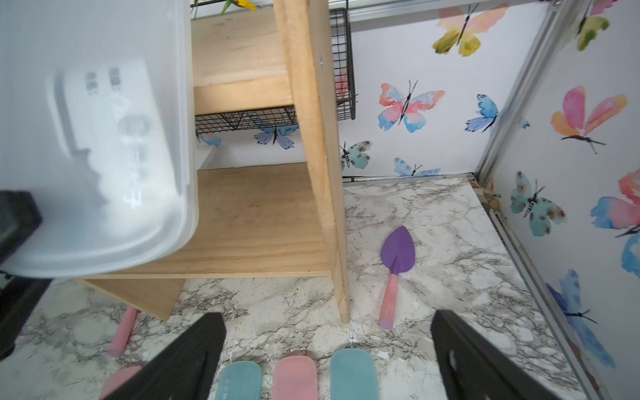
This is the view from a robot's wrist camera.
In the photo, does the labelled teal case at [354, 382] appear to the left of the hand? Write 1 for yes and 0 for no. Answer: 0
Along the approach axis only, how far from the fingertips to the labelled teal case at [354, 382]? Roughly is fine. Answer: 14 cm from the fingertips.
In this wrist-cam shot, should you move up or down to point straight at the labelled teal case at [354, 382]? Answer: Move down in the image.
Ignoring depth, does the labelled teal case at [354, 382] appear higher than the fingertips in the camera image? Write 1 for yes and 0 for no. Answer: 0.
